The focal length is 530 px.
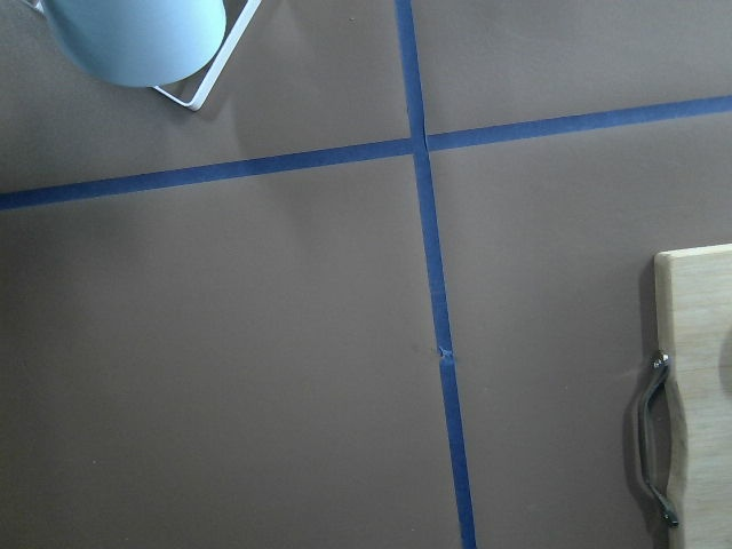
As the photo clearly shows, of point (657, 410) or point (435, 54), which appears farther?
point (657, 410)

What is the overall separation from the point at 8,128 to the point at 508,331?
13.12 inches

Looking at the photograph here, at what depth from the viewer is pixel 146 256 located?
332mm

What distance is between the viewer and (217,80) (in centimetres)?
32.1

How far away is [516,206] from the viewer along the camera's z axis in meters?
0.331

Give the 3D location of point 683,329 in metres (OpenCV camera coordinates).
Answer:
(0.193, 0.032, 0.324)

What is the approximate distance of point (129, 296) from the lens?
334 mm

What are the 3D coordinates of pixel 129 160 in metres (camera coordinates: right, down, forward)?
(-0.145, -0.072, 0.325)

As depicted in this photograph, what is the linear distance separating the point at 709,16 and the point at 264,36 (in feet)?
0.881

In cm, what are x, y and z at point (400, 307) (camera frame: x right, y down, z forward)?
(2.2, 1.9, 33.7)

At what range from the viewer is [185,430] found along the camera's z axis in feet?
1.129

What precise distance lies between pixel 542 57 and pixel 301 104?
0.487ft

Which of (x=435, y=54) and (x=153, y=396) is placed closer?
(x=435, y=54)

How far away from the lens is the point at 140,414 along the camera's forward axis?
34.3 cm

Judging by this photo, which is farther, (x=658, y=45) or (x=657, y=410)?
(x=657, y=410)

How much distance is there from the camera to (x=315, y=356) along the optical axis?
0.340m

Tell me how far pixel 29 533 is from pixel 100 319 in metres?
0.154

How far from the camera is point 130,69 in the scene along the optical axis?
22.2 cm

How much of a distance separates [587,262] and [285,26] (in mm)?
235

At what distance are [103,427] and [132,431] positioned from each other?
19 mm

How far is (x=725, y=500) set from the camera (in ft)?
1.103
